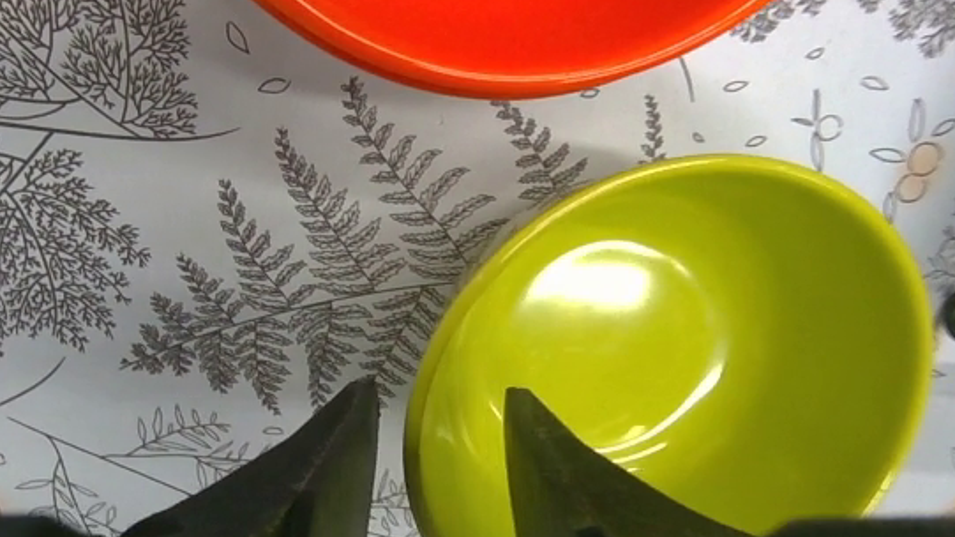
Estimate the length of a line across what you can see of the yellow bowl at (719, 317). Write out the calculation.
Real size ≈ 10.6 cm
Edges: (405, 453), (921, 285)
Size in the image = √((921 − 405)² + (453 − 285)²) = 543 px
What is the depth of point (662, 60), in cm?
10.1
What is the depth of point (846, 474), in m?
0.156
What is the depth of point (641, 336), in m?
0.179
